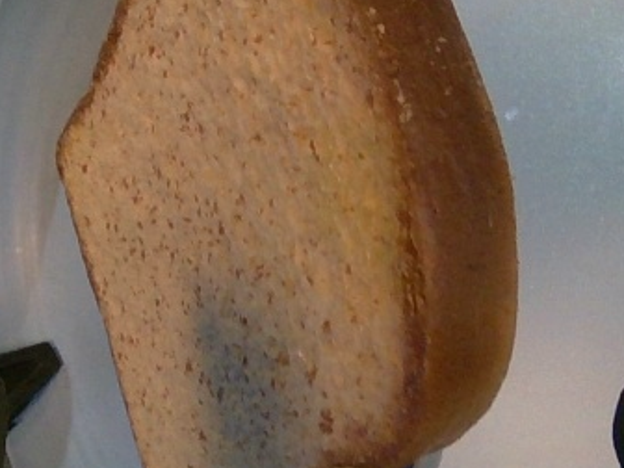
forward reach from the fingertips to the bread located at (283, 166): 2.1 centimetres.
